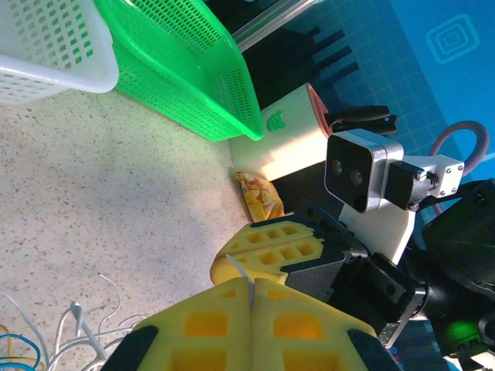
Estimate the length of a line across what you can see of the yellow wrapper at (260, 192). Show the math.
Actual span: about 7.2 cm
Opposite edges: (244, 199), (275, 187)
Apparent span = sqrt((275 - 244)^2 + (199 - 187)^2) = 33 px
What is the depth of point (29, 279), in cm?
25.7
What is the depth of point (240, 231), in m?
0.185
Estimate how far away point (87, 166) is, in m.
0.347
